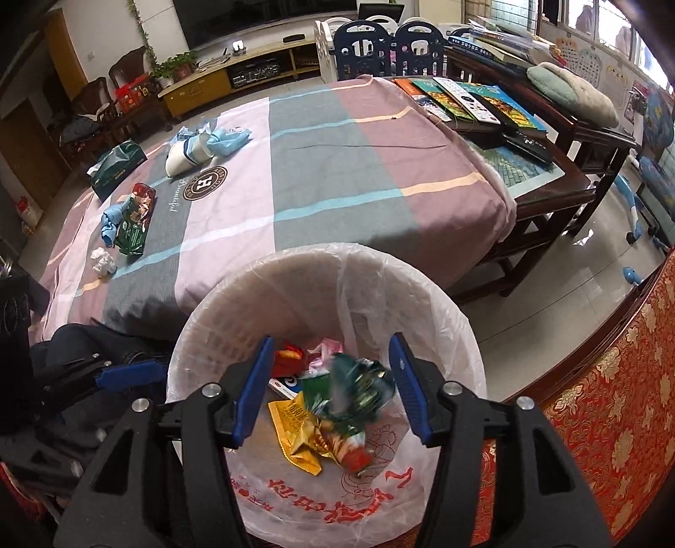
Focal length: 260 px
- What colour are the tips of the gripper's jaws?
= Blue.
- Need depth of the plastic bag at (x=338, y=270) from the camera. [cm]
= 24.9
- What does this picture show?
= It shows a gripper over a lined bin of colourful wrappers, in a room with more litter lying on a striped cloth.
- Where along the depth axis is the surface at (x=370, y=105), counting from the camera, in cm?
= 42.7
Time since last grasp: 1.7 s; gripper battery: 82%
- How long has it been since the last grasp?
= It has been 1.7 s since the last grasp.
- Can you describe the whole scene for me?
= A gripper with blue-tipped jaws is over a bin lined with a whitish plastic bag, which has several colourful wrappers inside. Behind it, a striped cloth covers a surface with more wrappers and crumpled items on it. Further back are chairs, a low wooden cabinet and a table with books and a remote control on it.
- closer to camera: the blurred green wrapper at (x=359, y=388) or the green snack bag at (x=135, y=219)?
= blurred green wrapper
